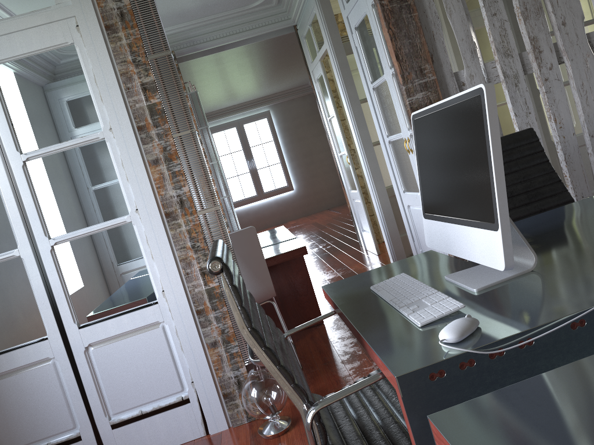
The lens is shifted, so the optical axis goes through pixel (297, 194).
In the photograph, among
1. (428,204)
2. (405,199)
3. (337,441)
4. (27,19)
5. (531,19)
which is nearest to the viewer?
(337,441)

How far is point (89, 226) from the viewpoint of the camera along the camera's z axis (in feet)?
8.31

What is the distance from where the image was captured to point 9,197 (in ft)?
8.12

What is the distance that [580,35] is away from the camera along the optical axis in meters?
2.72

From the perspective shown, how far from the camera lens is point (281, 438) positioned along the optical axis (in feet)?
7.69

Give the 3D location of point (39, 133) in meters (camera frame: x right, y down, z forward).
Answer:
(-1.26, -0.29, 2.50)

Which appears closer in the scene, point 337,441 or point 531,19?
point 337,441

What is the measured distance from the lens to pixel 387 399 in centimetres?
147

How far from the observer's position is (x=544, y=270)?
1.28m

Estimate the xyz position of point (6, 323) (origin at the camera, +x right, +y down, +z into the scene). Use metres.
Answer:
(-1.41, 0.63, 2.50)

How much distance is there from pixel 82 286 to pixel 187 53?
3953 millimetres

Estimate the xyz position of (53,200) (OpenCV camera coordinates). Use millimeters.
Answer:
(-1191, 31, 2513)

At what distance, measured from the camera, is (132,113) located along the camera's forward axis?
254 cm

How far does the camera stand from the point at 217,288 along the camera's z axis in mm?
2572

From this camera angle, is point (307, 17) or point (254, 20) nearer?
point (307, 17)

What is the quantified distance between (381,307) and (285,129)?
36.4ft

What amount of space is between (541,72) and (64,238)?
8.43 feet

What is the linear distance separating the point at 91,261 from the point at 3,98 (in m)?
0.89

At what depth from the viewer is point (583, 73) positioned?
2723 mm

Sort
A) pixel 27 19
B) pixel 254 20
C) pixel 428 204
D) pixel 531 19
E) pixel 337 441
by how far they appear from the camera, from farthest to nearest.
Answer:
pixel 254 20 → pixel 531 19 → pixel 27 19 → pixel 428 204 → pixel 337 441

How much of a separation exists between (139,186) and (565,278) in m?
1.95

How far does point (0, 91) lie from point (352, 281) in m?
1.95
